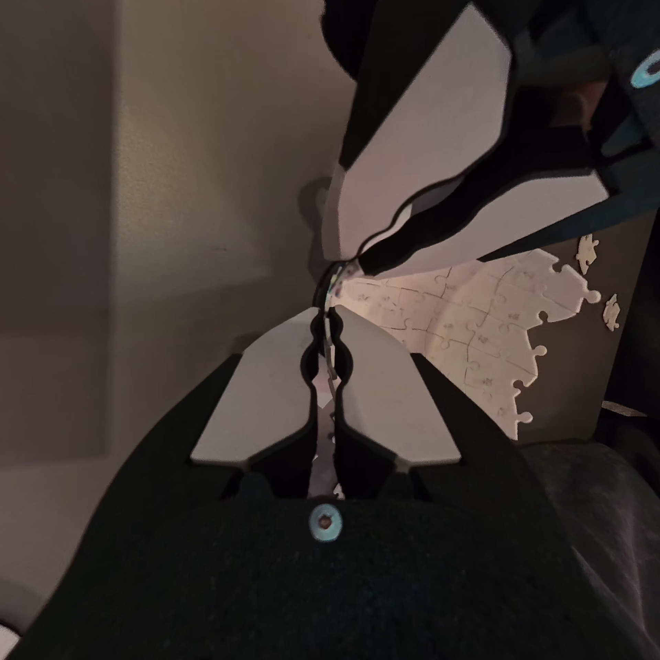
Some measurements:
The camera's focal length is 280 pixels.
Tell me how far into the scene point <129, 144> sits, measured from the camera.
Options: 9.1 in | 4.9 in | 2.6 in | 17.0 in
4.9 in
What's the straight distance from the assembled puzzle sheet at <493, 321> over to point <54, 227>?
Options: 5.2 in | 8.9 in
8.9 in
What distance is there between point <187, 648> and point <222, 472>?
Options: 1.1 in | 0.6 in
1.1 in
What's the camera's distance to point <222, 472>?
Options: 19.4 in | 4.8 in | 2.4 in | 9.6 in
2.4 in
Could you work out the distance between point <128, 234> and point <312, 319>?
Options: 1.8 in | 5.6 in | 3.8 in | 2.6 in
3.8 in
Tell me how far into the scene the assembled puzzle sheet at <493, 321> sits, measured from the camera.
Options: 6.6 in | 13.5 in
6.6 in
